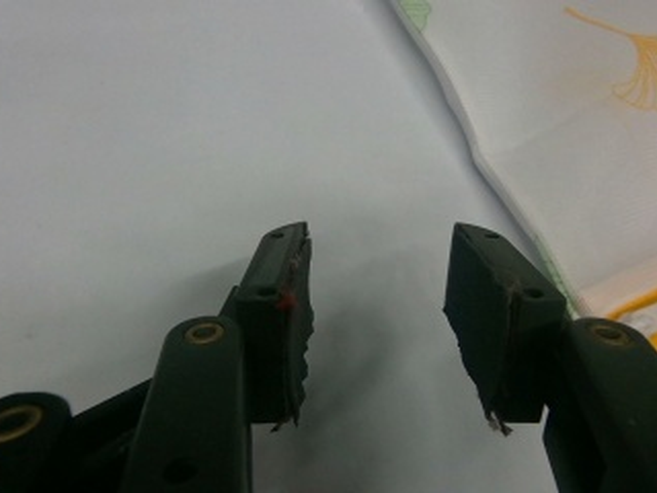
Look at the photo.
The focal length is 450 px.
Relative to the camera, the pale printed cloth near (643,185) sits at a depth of 15.3 cm.
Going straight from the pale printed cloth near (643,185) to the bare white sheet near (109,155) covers 18.1 cm.
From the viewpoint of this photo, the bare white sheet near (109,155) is 14.3 cm away.
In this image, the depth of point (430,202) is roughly 14.5 cm.
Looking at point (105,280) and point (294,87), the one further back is point (294,87).
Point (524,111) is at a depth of 16.0 cm.
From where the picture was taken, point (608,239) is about 14.4 cm away.
